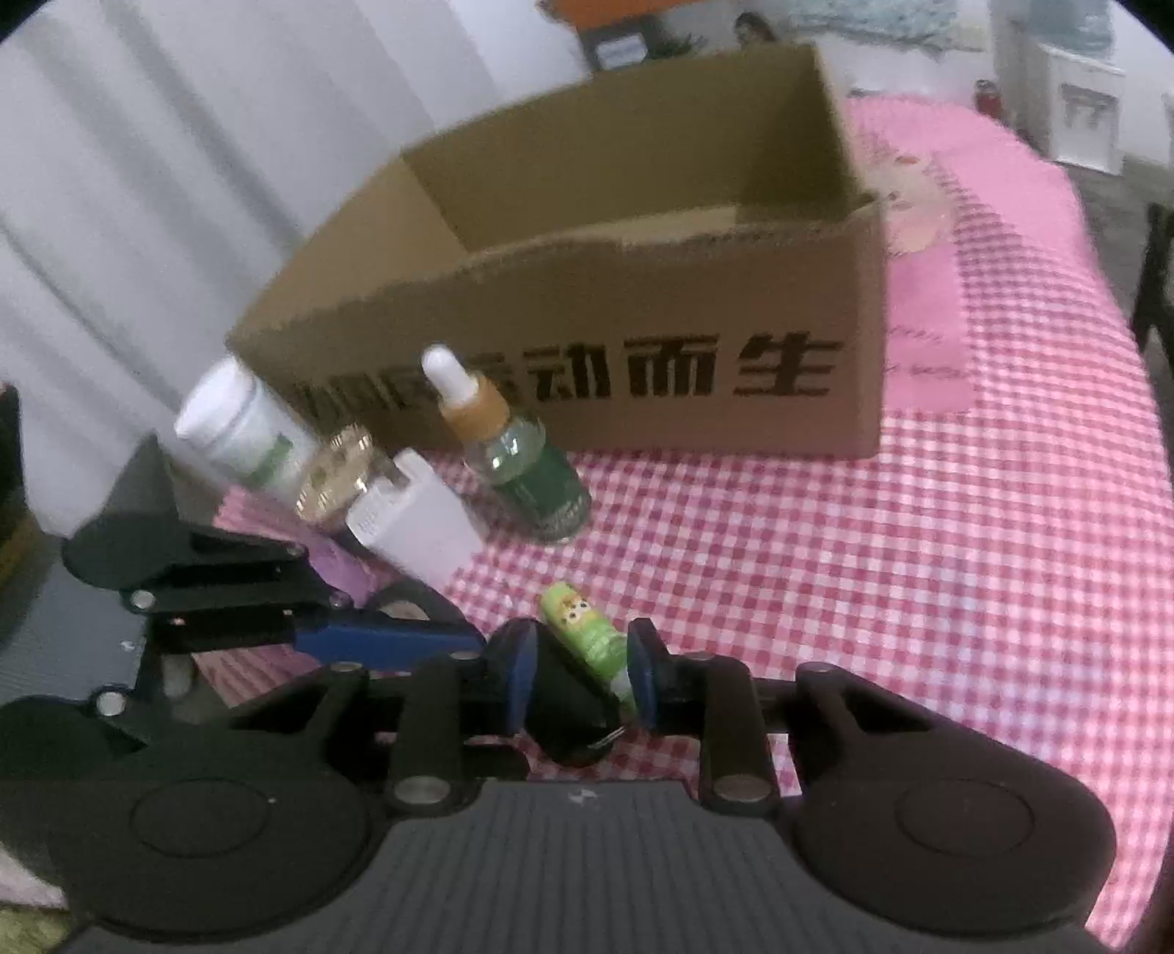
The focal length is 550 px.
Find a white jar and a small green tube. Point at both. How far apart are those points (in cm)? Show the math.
White jar: at (243, 426), depth ≈ 23.4 cm
Small green tube: at (580, 632), depth ≈ 18.3 cm
Gap across the image ≈ 18.5 cm
Depth gap = 23.4 − 18.3 = 5.1 cm
Distance = √(gap across the image² + depth gap²) = √(18.5² + 5.1²) = 19.2 cm
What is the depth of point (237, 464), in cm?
23.9
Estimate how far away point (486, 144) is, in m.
0.318
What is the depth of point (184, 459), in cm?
91.5
